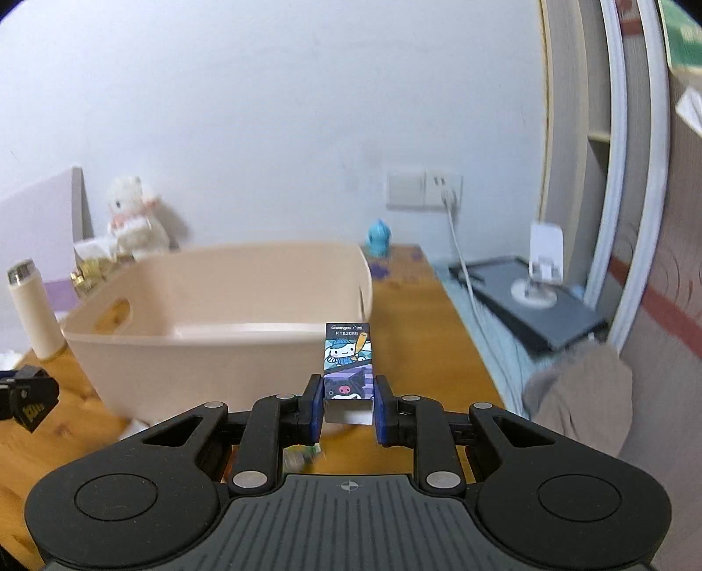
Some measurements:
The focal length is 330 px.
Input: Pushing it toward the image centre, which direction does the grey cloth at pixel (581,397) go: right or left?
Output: left
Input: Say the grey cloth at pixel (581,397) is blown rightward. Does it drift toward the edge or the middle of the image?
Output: the edge
